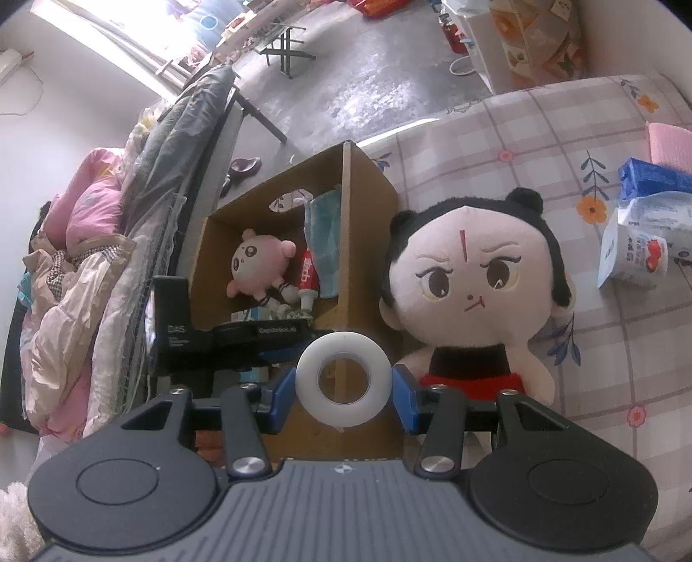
- So is pixel (403, 73) further from the camera than 50cm, would you say?
- Yes.
- camera to pixel (501, 174) longer than camera to pixel (185, 334)?
- Yes.
- Pixel (502, 283) — depth? A rough figure will do. Reply in plain English.
- The camera is separated from pixel (502, 283) by 20cm.
- quick q: pixel (225, 116) under 200cm from the cam?
- Yes.
